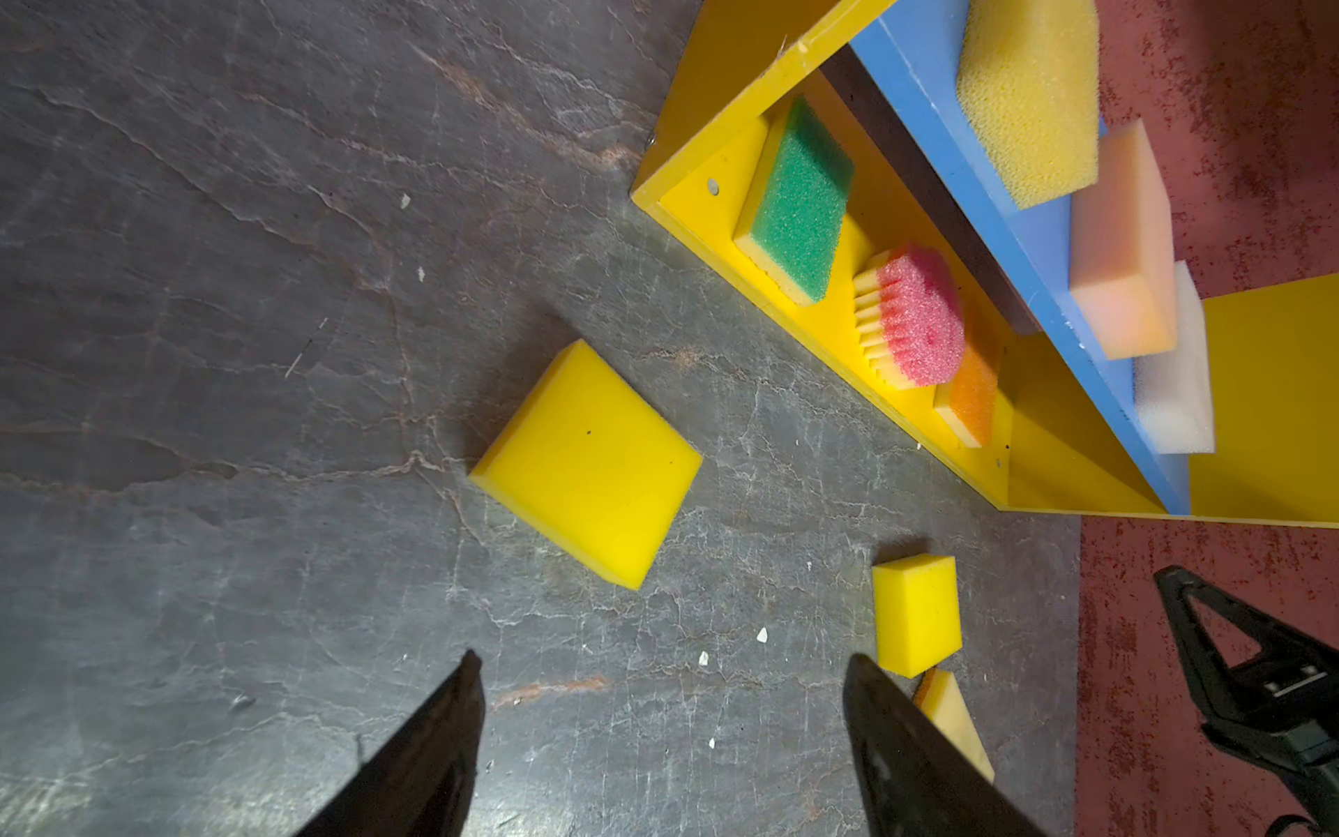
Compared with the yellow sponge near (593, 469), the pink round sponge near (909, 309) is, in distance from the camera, farther.
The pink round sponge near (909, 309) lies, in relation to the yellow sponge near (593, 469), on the right side of it in the image.
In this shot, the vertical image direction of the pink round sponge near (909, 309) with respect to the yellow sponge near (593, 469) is up.
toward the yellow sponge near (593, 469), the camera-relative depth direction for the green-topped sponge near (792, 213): closer
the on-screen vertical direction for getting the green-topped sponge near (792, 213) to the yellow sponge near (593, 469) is down
